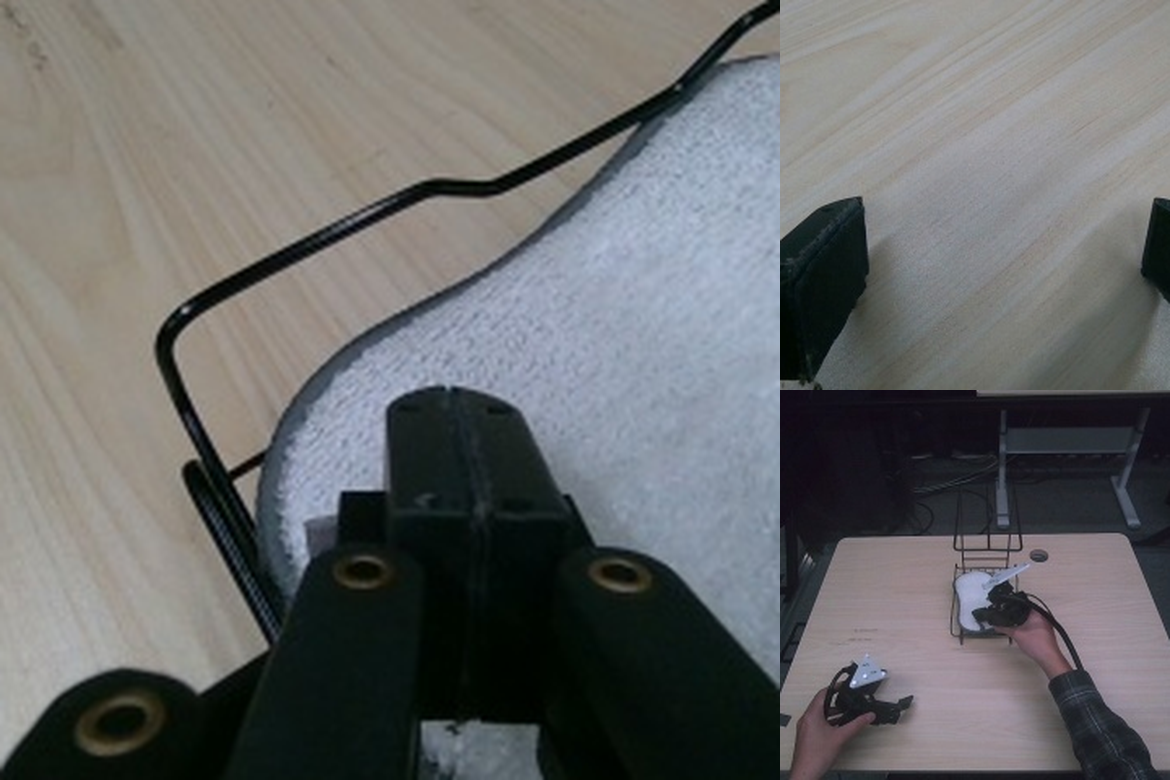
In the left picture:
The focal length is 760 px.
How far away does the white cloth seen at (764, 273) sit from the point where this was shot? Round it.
~5 inches.
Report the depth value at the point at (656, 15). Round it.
~10 inches.
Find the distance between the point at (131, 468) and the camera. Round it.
~7 inches.
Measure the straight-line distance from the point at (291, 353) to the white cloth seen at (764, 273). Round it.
~4 inches.
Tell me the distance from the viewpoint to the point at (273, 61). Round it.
~10 inches.
